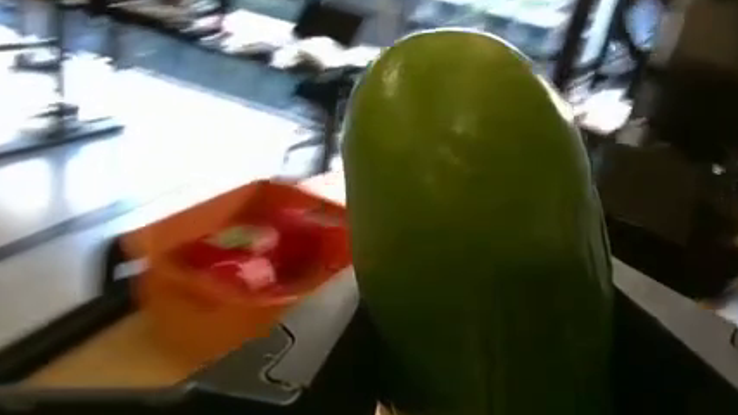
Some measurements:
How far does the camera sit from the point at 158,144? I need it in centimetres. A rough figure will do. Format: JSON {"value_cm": 310}
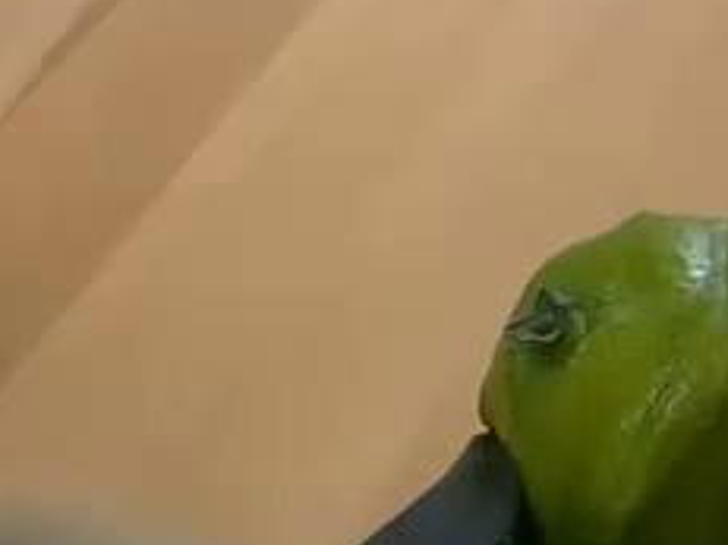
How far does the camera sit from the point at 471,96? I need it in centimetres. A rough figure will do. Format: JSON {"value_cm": 30}
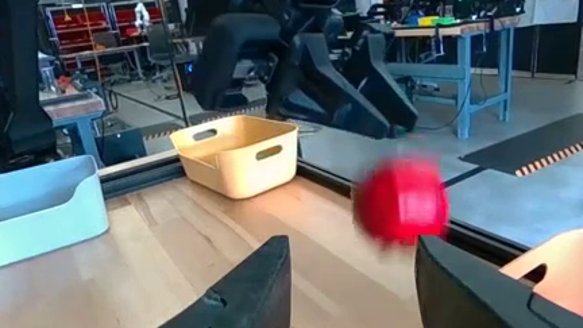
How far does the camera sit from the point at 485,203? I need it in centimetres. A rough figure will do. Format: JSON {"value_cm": 244}
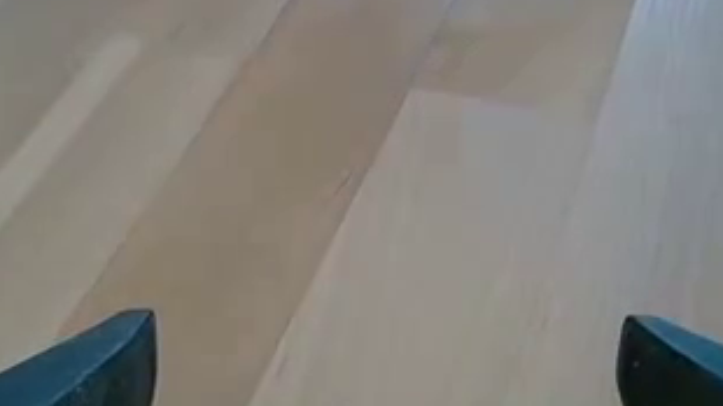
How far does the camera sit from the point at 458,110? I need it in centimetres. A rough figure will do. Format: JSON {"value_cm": 19}
